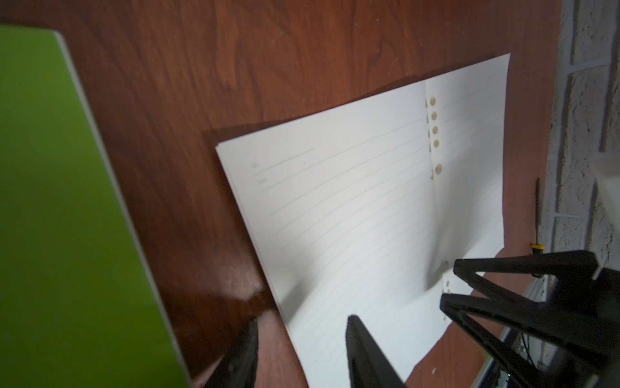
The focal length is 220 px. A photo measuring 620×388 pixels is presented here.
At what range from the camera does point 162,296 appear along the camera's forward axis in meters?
0.079

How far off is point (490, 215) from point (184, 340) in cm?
31.4

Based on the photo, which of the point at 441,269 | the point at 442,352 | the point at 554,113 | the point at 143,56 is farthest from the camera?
the point at 554,113

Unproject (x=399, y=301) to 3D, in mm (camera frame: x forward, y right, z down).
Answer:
(162, 70, 72)

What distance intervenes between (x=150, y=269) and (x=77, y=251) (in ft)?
0.065

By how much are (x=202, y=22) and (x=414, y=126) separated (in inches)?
5.32

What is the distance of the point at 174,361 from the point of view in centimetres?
8.1

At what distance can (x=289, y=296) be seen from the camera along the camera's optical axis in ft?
0.358

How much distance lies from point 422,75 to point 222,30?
136 millimetres

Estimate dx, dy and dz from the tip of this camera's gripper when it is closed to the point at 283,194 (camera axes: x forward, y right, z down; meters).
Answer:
(0.006, -0.011, -0.052)

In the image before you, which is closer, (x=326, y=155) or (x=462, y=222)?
(x=326, y=155)

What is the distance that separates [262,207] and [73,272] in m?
0.061

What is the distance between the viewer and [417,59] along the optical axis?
0.487 feet

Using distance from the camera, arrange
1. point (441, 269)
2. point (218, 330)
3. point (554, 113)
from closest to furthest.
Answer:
point (218, 330)
point (441, 269)
point (554, 113)

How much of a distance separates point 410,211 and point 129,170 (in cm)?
16.0

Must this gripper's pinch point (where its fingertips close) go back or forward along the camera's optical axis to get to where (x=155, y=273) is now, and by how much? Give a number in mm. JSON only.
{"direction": "back", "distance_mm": 18}

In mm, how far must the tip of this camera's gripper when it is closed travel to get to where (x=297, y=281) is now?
20

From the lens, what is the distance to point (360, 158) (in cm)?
12.6

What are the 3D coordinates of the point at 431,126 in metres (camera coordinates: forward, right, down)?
(0.163, 0.094, -0.050)

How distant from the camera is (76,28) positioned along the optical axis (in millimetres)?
61

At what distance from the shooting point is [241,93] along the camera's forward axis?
87 millimetres

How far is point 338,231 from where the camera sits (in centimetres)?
12.2

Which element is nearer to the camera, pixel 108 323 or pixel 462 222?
pixel 108 323

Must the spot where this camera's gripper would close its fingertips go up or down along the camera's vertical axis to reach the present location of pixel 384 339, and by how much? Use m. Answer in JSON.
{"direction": "down", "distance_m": 0.045}

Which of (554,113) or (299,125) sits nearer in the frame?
(299,125)

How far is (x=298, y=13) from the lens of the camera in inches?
3.84

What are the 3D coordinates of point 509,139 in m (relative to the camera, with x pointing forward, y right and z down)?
(0.263, 0.247, -0.067)
